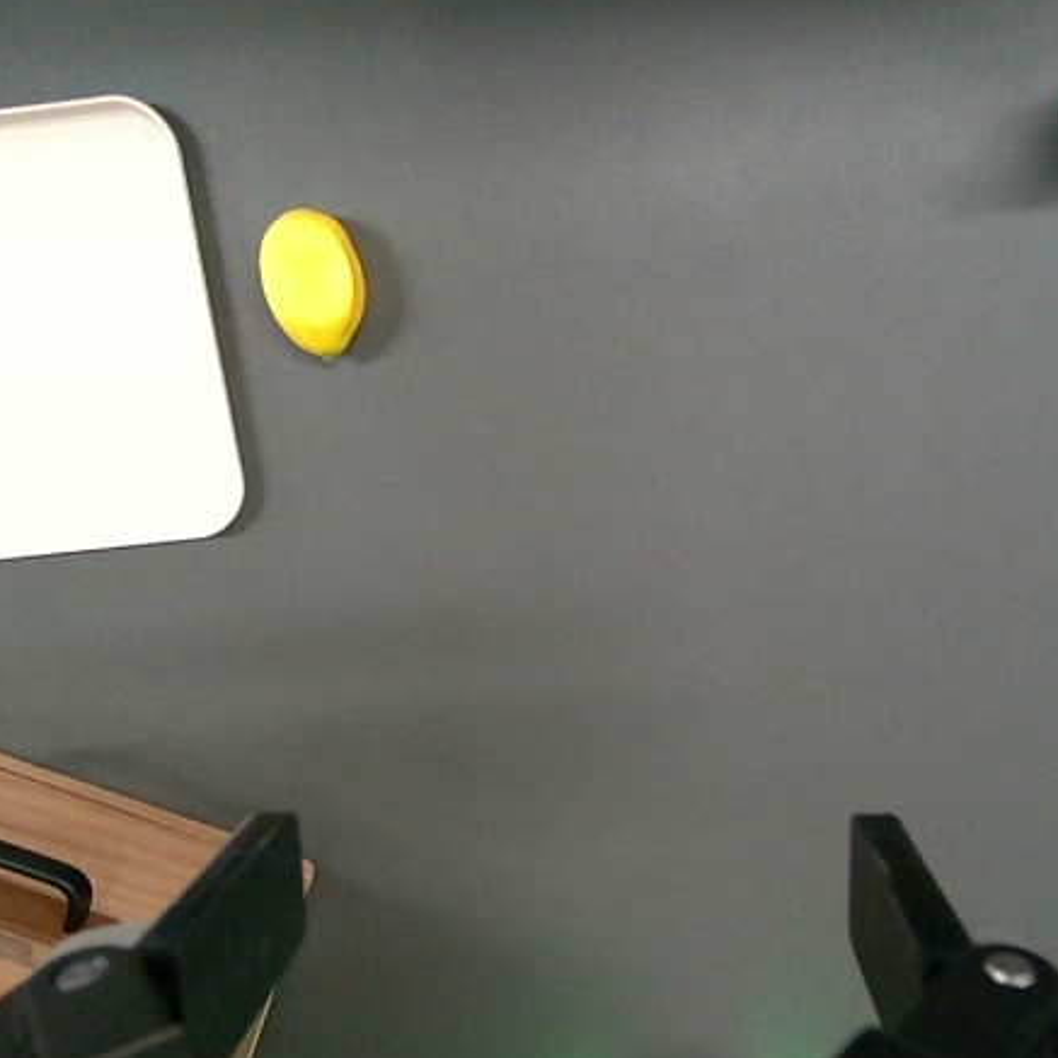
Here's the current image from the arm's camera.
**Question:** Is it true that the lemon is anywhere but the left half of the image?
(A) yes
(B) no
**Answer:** (B) no

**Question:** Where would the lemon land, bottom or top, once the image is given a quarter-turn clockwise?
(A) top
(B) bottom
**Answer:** (A) top

